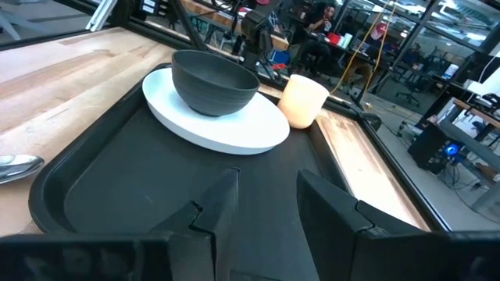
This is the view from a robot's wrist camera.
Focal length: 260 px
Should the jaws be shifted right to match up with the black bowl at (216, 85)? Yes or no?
no

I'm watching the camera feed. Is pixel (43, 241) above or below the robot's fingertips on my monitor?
below

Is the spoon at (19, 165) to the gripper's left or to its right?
left

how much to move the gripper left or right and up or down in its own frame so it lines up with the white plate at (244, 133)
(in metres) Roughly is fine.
0.02 metres to the left; 0.09 metres down

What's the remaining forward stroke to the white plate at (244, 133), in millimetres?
approx. 314 millimetres

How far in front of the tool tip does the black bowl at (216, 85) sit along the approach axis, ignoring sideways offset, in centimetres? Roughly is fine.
approx. 27 centimetres

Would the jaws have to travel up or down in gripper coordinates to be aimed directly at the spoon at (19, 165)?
down

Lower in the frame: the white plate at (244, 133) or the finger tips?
the finger tips

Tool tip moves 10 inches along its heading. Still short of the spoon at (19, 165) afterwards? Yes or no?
no

